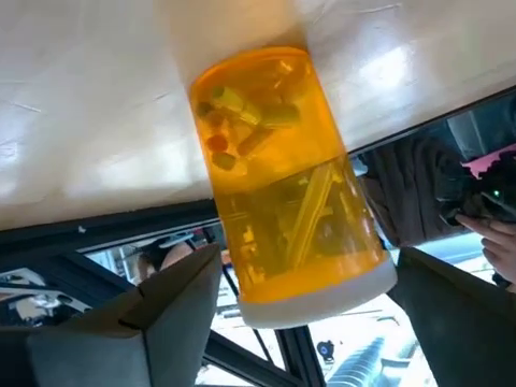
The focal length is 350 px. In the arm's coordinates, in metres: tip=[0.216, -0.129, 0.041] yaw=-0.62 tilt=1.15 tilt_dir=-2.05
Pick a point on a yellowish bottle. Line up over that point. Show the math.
Yellowish bottle: pixel (312, 263)
Where the gripper would land: (255, 95)
Offset right in the picture: about -0.001 m
Offset up in the picture: about 0.027 m, ignoring height (the point only appears below the landing spot because of the viewpoint)
Picture right, in the arm's axes = (cos(yaw), sin(yaw)) = (cos(-0.62), sin(-0.62)) = (0.814, -0.581)
Picture up, in the arm's axes = (-sin(yaw), cos(yaw)) = (0.581, 0.814)
Move = offset right * picture right + offset up * picture up = -0.001 * (0.814, -0.581) + 0.027 * (0.581, 0.814) = (0.015, 0.023) m
New position = tip + move = (0.216, -0.129) + (0.015, 0.023) = (0.231, -0.106) m
Distance to move = sqrt(0.015^2 + 0.023^2) = 0.027 m
Lined up before the move (within 0.02 m)? 0.027 >= 0.02, so no
